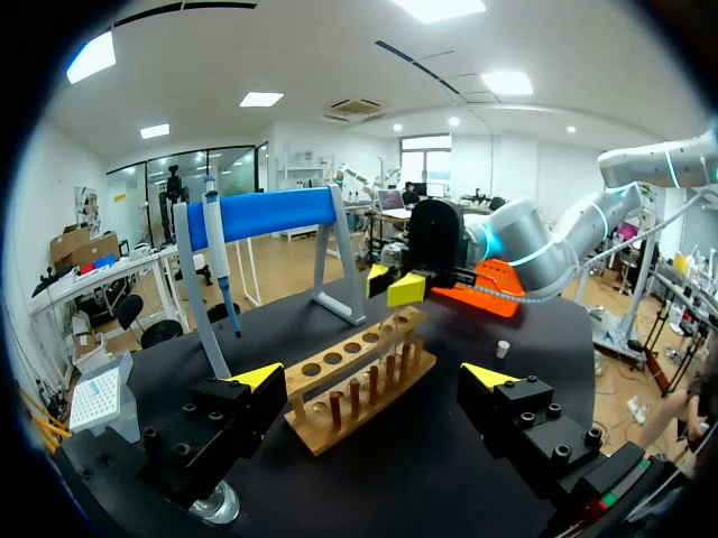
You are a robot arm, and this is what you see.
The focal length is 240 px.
Depth reading at the point at [198, 136]?
=> 3461 mm
Estimate the camera's range to the point at [460, 174].
=> 4988 mm
Identify the one closer to the camera: the point at [327, 312] or the point at [413, 454].
=> the point at [413, 454]
